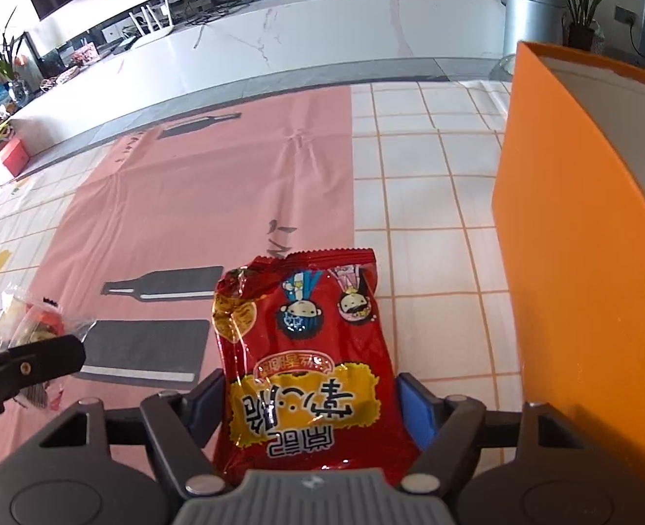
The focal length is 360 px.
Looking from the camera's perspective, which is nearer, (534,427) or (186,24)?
(534,427)

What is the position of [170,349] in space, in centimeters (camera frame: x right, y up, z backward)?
(-8.9, -5.0, -19.9)

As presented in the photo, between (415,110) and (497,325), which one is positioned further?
(415,110)

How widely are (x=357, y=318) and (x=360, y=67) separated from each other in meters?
1.459

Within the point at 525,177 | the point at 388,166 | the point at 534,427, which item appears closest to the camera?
the point at 534,427

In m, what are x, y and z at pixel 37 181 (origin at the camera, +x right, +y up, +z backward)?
(-0.403, 0.124, -0.396)

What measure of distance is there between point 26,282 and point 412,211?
348 mm

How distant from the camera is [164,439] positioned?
6.7cm

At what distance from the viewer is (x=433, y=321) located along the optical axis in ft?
0.610

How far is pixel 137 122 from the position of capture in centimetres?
141.0

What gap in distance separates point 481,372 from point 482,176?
14.9cm

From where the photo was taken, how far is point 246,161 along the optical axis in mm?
298

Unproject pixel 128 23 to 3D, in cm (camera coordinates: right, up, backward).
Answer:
(-94.0, 120.7, -134.0)

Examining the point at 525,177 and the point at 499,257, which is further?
the point at 499,257

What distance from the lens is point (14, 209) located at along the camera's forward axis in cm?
36.8

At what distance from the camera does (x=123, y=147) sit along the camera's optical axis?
1.229ft

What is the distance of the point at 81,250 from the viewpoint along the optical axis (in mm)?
276

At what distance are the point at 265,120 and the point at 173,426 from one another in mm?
321

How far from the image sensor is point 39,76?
142.0 cm

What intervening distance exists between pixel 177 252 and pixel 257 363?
0.144 metres

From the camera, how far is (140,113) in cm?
147.0

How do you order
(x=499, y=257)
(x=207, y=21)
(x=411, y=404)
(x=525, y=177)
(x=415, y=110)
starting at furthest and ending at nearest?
1. (x=207, y=21)
2. (x=415, y=110)
3. (x=499, y=257)
4. (x=525, y=177)
5. (x=411, y=404)

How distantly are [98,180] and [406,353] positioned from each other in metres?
0.352
